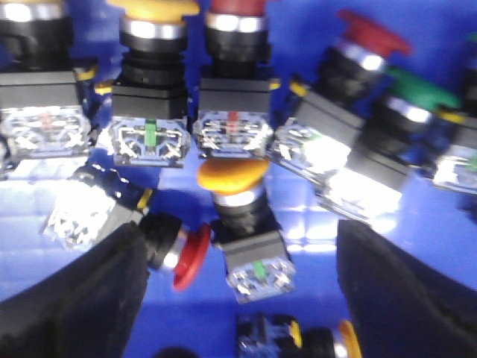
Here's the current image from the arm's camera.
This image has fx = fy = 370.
From this photo, how wide is the red button located at (x=192, y=257) in centimetres? Leave out the unit. Answer: 1.2
Teleop here, how wide is the yellow button located at (x=232, y=174) so I can set the jaws in centimetres? Leave out the unit. Answer: 1.7
How far into the scene is the yellow button located at (x=232, y=174), counting from the camera in centimetres? Leave out the unit. Answer: 16.8
How far back from the lens is the red button located at (x=192, y=257) in centimetres? Leave out the unit. Answer: 18.4
Please estimate how far the yellow button located at (x=232, y=174) lies from the red button located at (x=192, y=257). I need it in centimetres. Leave out the unit. Answer: 4.9
real length of the yellow button located at (x=232, y=174) in centimetres? Leave out the unit. Answer: 3.2
